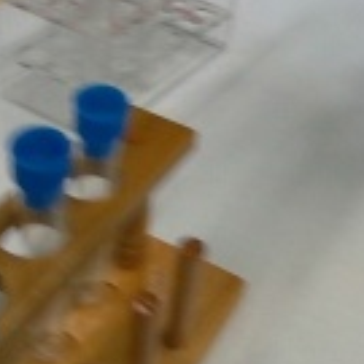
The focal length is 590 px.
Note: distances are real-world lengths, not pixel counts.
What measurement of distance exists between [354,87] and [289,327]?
0.226m

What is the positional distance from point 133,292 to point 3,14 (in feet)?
1.000

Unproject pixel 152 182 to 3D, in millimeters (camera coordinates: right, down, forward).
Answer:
(-10, 0, 208)

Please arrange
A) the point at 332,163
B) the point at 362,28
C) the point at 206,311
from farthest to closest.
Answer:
the point at 362,28, the point at 332,163, the point at 206,311

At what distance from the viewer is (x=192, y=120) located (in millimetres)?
381

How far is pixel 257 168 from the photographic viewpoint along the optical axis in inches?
13.70

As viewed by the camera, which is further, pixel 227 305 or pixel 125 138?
pixel 227 305

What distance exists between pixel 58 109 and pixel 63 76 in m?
0.029

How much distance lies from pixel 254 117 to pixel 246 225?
0.331 ft

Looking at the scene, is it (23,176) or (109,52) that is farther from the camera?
(109,52)

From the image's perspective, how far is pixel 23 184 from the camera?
0.515 ft

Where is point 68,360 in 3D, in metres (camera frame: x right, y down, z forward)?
(-0.043, 0.069, 0.229)

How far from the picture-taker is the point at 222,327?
0.828 feet

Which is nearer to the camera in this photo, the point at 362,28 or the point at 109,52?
the point at 109,52

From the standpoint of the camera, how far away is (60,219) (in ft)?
0.571

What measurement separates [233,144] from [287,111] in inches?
2.21

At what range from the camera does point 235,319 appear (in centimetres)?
26.6

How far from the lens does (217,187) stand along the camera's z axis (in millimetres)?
333

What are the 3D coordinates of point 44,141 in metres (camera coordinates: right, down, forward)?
(-0.036, -0.011, 0.158)

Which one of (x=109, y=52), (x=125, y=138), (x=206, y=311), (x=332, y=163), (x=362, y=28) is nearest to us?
(x=125, y=138)

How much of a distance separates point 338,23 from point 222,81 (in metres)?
0.154

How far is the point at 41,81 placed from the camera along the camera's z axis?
39.6 centimetres

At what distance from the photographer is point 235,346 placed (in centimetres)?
25.6
